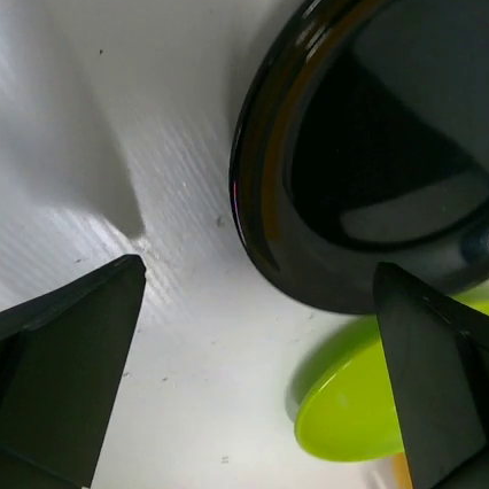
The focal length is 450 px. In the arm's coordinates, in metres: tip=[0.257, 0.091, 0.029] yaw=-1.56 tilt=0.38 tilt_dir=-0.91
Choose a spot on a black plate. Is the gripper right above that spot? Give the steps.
Black plate: at (447, 99)
Going straight down, the gripper lands at: (254, 264)
Error right in the picture ≈ 0.067 m
Error up in the picture ≈ 0.047 m
Picture right, in the arm's axes = (cos(yaw), sin(yaw)) = (cos(-1.56), sin(-1.56)) = (0.011, -1.000)
Picture up, in the arm's axes = (-sin(yaw), cos(yaw)) = (1.000, 0.011)
Move = error right × picture right + error up × picture up = 0.067 × (0.011, -1.000) + 0.047 × (1.000, 0.011) = (0.048, -0.066) m
New position = tip + move = (0.257, 0.091) + (0.048, -0.066) = (0.305, 0.025) m
Length of the move = √(0.048² + (-0.066)²) = 0.082 m
Lined up (within 0.02 m)? 0.082 ≥ 0.02, so no
